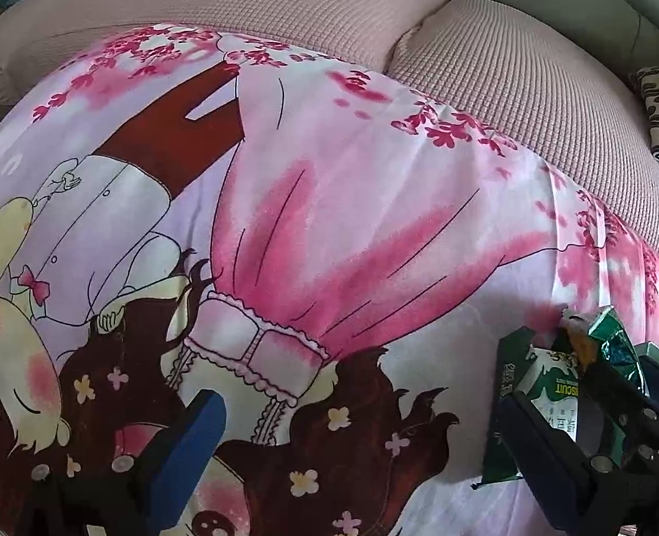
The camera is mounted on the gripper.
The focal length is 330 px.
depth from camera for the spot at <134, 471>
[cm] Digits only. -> 6.2
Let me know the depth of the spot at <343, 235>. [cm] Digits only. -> 16.1
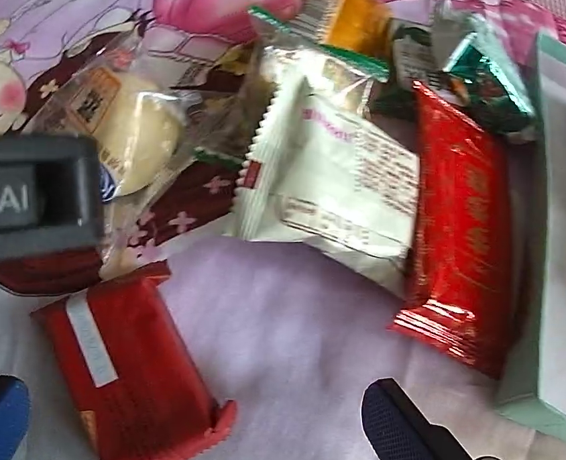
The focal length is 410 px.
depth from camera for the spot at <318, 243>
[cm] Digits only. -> 13.0
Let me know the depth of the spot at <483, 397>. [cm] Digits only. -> 13.8
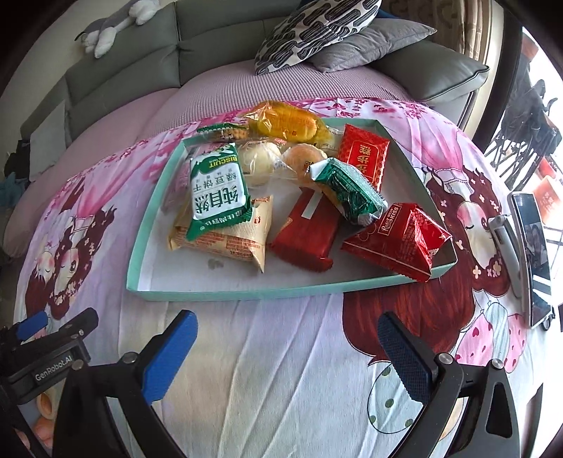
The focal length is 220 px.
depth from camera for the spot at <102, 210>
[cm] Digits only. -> 26.0
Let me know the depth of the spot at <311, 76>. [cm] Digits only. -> 39.8
